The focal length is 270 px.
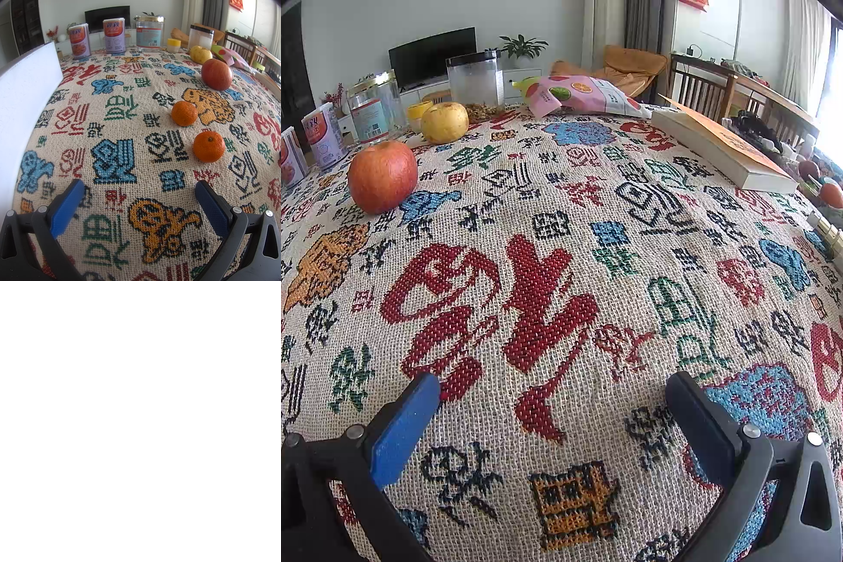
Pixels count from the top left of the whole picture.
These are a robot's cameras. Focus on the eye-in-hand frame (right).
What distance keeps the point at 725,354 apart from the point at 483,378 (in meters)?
0.121

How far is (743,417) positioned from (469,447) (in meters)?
0.126

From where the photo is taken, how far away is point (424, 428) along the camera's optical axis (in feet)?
0.271

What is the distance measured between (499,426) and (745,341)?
135mm

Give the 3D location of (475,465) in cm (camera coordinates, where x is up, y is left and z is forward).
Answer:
(-7.4, 3.4, 8.4)

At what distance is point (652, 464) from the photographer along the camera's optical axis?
0.085m

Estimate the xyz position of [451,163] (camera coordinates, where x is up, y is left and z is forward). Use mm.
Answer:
(127, 115, 246)

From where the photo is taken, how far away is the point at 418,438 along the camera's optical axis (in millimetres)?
75

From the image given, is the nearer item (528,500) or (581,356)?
(528,500)

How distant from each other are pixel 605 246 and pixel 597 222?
2.2 centimetres

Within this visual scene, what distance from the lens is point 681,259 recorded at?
16.0 cm

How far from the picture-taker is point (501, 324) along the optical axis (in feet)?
0.416

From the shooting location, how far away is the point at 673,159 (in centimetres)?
26.1

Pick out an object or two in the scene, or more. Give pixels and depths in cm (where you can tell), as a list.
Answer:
- snack bag (583,94): 32.0 cm
- clear canister (475,81)
- book (721,147): 24.4 cm
- yellow apple (444,122): 26.0 cm
- red apple (382,176): 16.4 cm

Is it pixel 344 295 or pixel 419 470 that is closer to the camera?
pixel 419 470

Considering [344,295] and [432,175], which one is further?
[432,175]

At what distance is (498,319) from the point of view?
0.129 m

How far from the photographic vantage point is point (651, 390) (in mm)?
106
